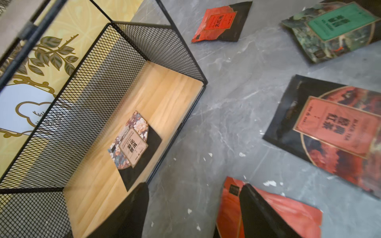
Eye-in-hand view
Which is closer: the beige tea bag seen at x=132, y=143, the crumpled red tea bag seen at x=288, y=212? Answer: The crumpled red tea bag is closer.
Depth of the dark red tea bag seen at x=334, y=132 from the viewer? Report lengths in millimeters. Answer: Maybe 120 mm.
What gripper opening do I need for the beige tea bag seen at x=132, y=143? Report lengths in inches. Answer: Something like 1.5 in.
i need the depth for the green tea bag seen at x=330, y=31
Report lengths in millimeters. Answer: About 149 mm from the camera.
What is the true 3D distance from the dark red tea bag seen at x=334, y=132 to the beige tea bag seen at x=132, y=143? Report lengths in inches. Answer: It comes to 9.3 in.
